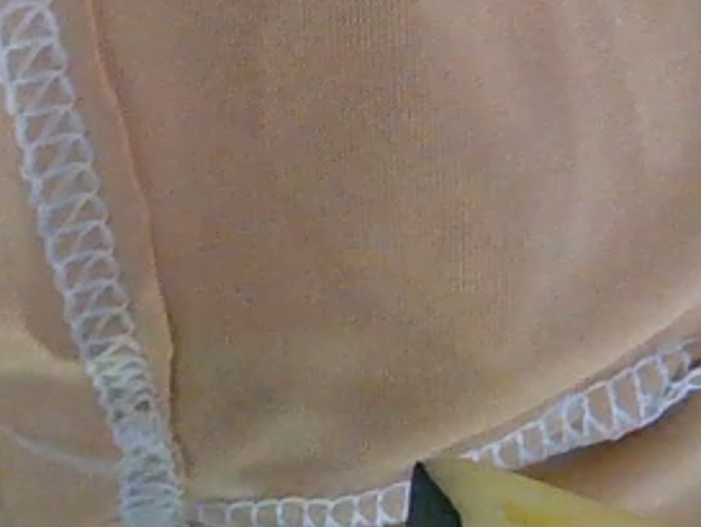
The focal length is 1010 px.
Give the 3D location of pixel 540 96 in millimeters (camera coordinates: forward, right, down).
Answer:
(123, 22, -20)

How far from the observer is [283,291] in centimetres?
12.0

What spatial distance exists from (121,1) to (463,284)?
5.2cm

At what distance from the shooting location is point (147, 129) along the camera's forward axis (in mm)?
111

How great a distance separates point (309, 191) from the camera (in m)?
0.116

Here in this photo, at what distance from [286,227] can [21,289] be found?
0.101 feet

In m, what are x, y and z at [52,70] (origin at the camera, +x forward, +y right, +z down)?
(0.099, -0.030, -0.019)

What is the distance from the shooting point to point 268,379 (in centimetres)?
12.3

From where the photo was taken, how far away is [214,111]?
4.35 inches

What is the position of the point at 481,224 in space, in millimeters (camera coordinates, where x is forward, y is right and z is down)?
(123, 15, -5)

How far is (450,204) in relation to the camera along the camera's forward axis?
12.1 cm

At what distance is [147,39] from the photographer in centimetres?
10.6

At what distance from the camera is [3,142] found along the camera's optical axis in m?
0.100

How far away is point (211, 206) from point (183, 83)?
15mm

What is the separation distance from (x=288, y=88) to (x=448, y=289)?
3.1 cm

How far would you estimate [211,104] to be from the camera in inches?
4.33

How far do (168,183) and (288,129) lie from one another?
15mm
